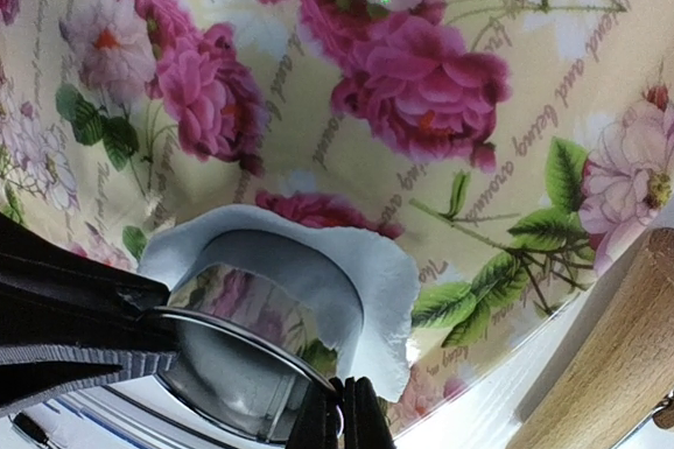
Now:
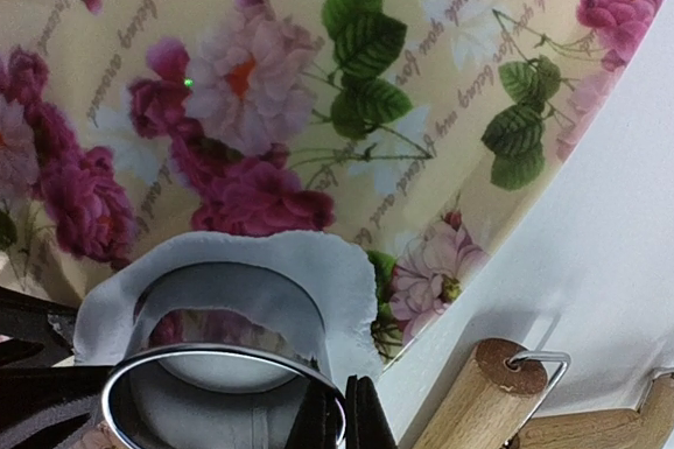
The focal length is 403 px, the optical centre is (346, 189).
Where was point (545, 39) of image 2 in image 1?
out of view
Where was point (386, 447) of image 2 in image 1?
on the gripper
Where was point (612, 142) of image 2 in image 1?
out of view
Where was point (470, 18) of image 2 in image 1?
out of view
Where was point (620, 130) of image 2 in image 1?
out of view
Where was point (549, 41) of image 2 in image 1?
out of view
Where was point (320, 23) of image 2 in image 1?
out of view
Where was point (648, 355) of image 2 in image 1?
out of view
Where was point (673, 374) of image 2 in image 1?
out of view
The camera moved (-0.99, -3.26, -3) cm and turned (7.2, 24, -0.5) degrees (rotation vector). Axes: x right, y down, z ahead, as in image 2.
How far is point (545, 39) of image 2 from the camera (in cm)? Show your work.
Match in image 1: out of view, so can't triangulate
Estimated depth ≈ 9.2 cm
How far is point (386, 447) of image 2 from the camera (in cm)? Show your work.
Match in image 1: it moves with the camera, so can't triangulate
Estimated depth ≈ 6.3 cm
